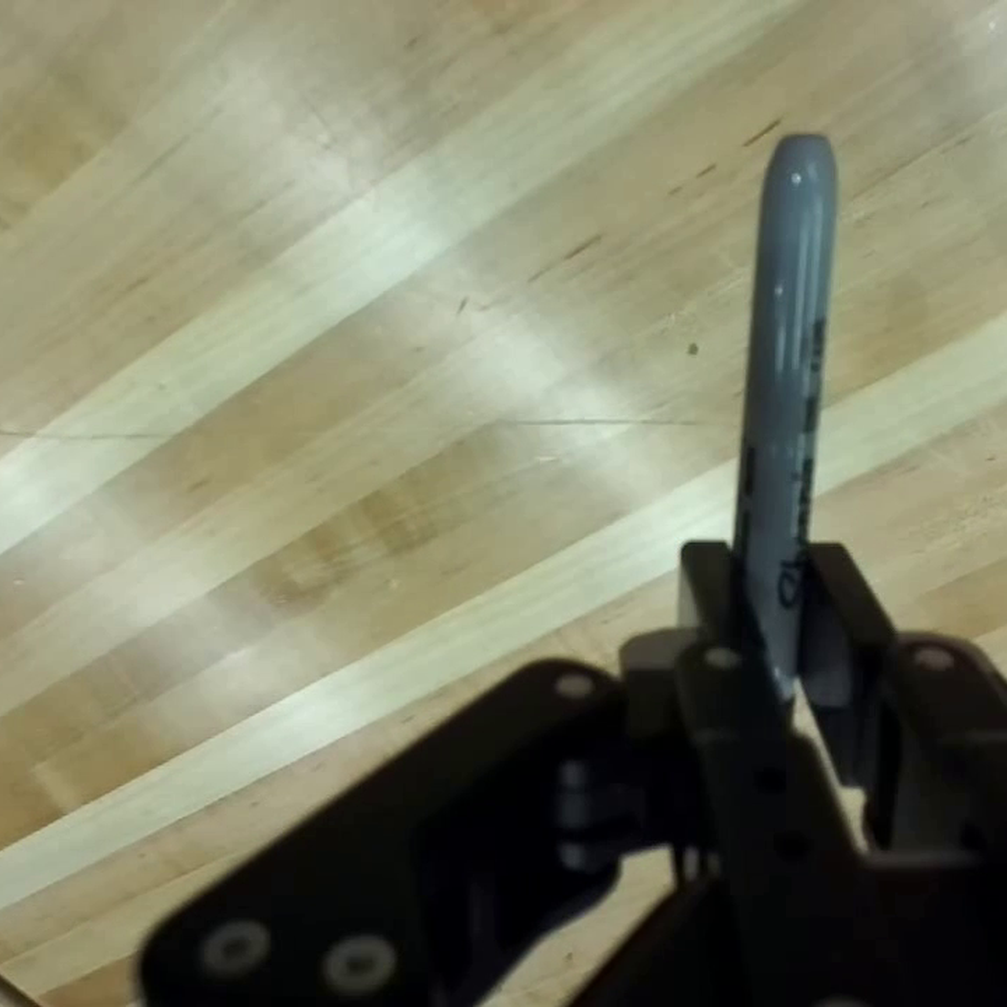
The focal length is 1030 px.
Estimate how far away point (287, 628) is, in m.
0.361
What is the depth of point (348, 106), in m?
0.278
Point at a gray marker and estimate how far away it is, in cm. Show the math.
Location: (792, 277)
Edge pixels: (744, 413), (816, 419)
Span in the image = √((816 - 744)² + (419 - 413)²) = 72 px
Actual span ≈ 1.1 cm
Distance = focal length × actual span / span in the image = 1030 × 1.1 / 72 = 15.7 cm
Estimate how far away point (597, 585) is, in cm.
34.6
